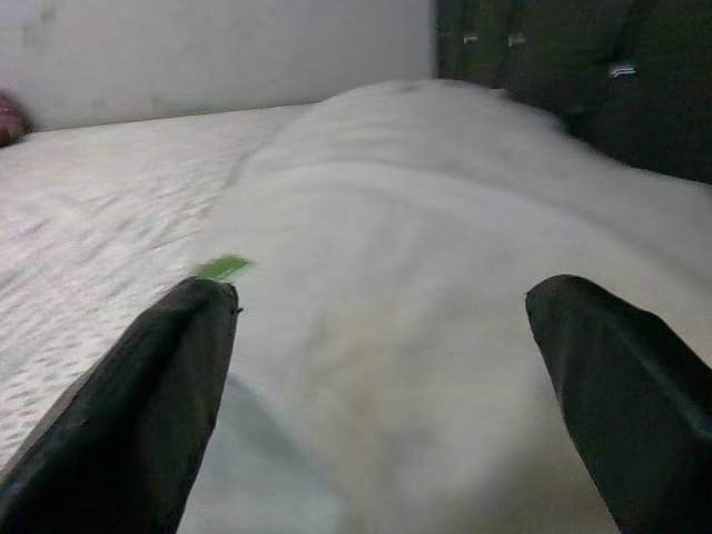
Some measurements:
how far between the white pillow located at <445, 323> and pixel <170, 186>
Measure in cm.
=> I get 70.6 cm.
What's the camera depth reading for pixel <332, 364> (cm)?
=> Roughly 14.9 cm.
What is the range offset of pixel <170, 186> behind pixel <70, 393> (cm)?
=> Just about 69.0 cm.
